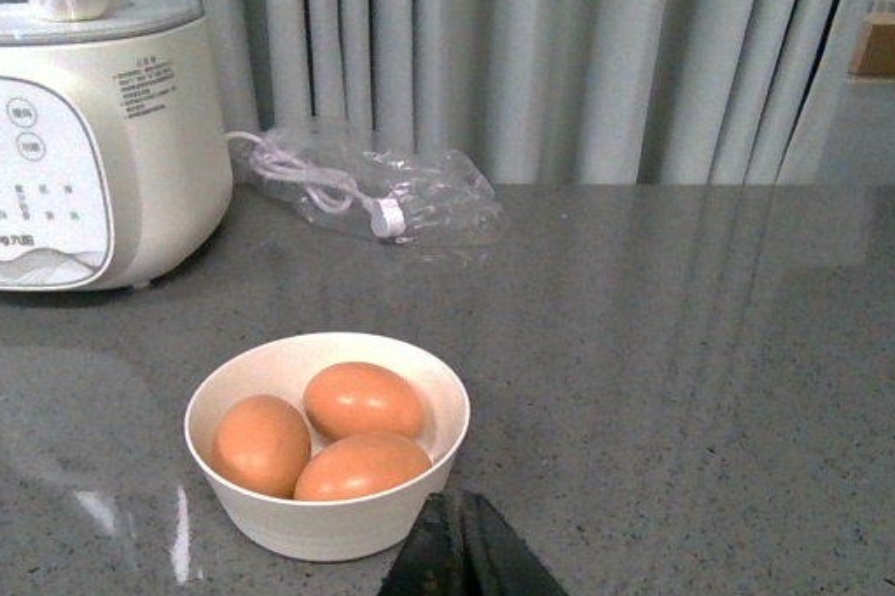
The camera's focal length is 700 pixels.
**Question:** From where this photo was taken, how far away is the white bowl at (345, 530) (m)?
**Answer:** 0.26m.

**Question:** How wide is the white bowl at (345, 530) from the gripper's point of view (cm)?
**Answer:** 11cm.

